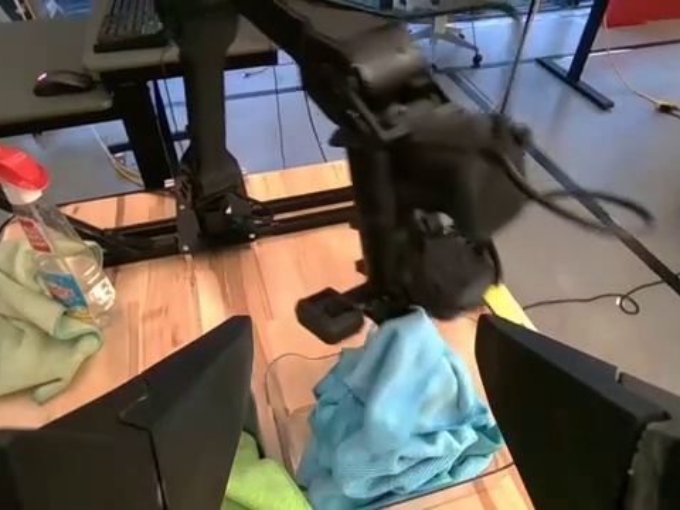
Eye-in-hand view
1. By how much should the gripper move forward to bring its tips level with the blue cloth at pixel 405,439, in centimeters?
25 centimeters
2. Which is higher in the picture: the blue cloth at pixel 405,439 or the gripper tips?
the gripper tips
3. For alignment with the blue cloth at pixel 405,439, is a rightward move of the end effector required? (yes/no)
yes
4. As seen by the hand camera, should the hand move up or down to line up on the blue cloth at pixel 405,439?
down
